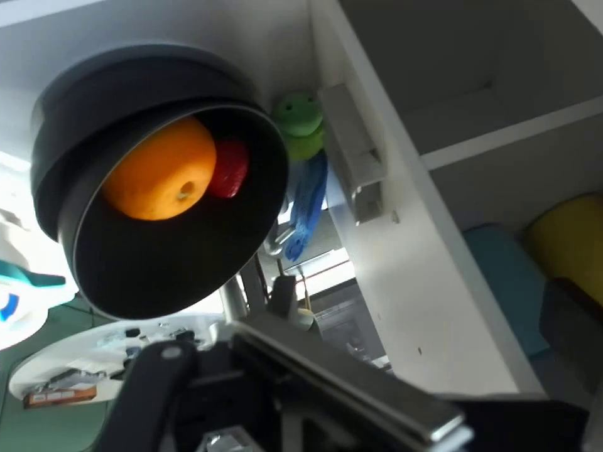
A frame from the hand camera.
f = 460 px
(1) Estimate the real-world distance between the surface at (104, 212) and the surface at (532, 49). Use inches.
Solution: around 15.0in
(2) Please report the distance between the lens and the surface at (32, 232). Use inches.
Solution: around 14.5in
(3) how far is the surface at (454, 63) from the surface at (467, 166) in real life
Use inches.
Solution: around 10.6in
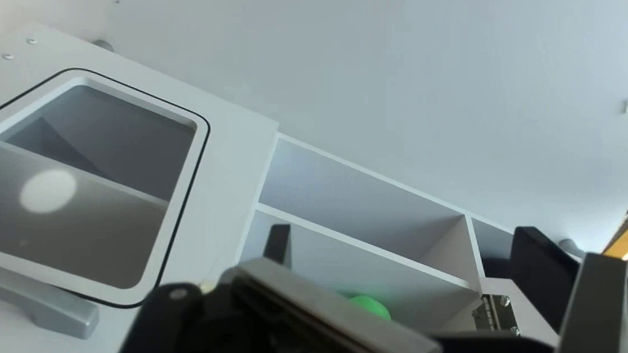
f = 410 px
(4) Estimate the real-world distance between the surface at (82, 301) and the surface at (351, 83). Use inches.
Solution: around 13.4in
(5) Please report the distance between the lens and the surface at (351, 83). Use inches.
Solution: around 18.4in
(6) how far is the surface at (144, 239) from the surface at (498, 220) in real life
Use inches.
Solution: around 18.1in
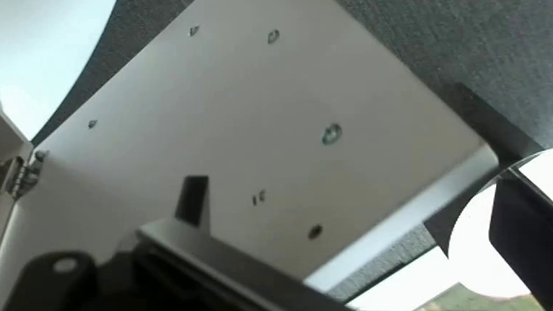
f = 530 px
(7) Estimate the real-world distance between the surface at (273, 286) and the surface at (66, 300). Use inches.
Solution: around 1.4in
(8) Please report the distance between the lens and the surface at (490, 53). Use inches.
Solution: around 55.5in
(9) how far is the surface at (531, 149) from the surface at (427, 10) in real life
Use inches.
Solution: around 16.2in
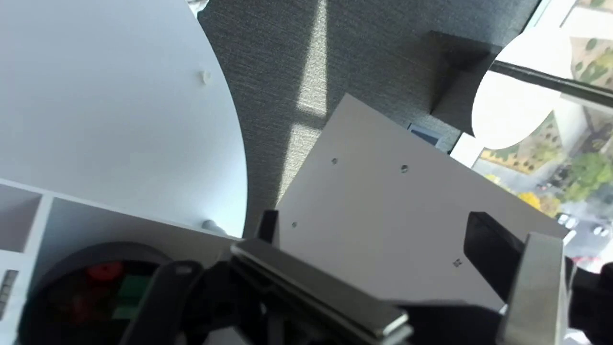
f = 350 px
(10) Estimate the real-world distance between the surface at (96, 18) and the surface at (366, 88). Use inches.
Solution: around 45.6in
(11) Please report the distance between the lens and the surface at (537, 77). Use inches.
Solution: around 55.9in
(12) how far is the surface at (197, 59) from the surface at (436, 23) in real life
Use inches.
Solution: around 49.1in
